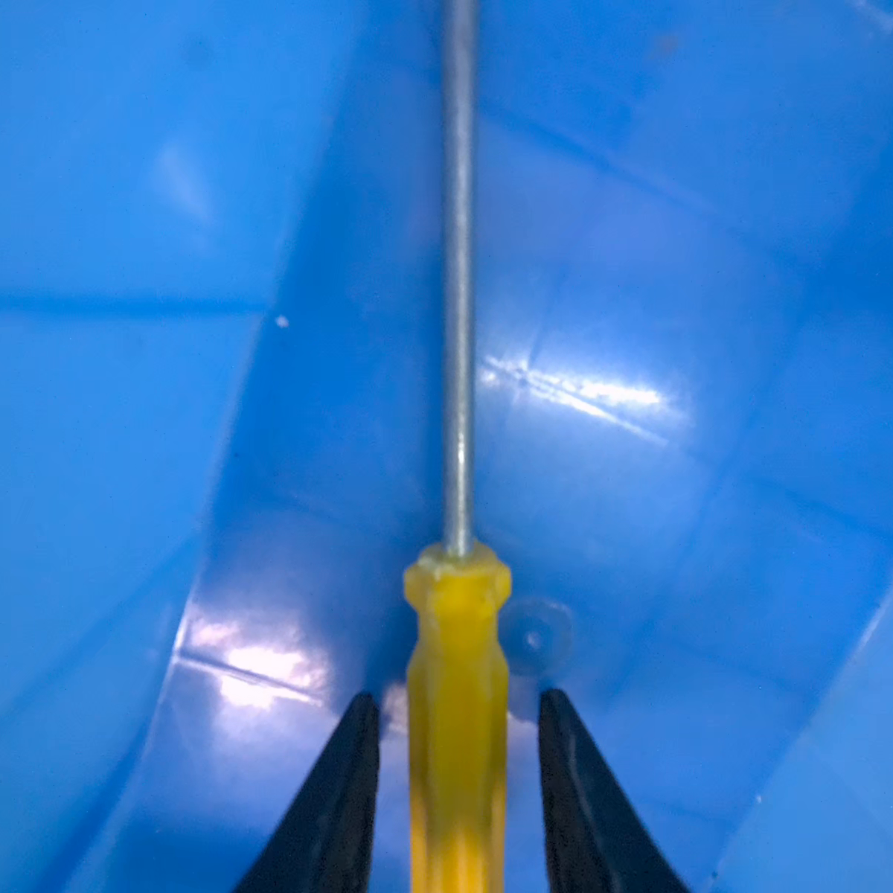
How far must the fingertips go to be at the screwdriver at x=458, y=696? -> 0.021 metres
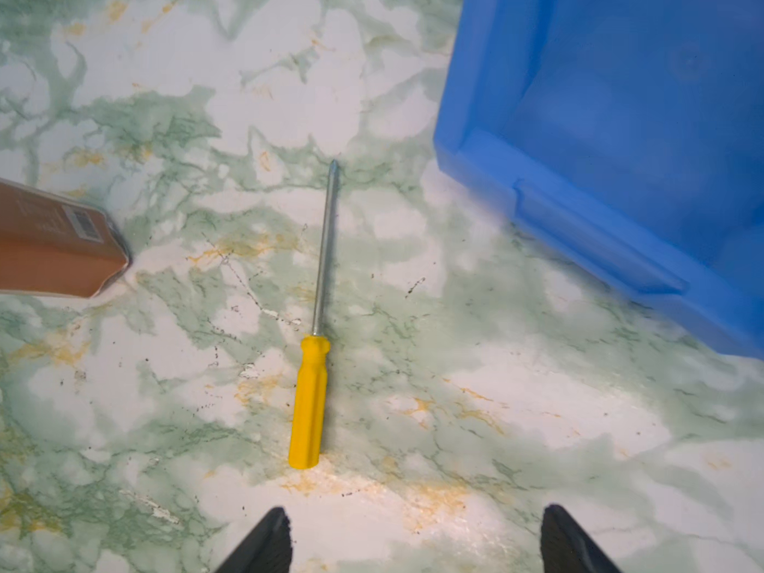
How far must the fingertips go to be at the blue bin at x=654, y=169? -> 0.206 metres
